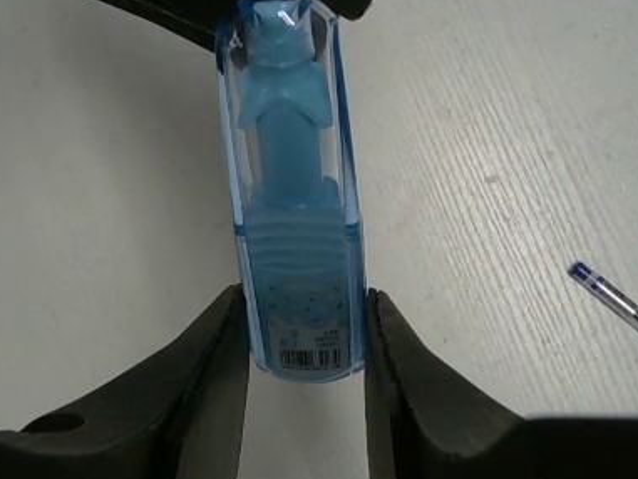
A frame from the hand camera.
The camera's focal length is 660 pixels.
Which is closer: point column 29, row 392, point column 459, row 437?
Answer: point column 459, row 437
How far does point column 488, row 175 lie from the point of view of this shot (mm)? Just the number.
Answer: 353
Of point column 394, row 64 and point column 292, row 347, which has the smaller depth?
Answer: point column 292, row 347
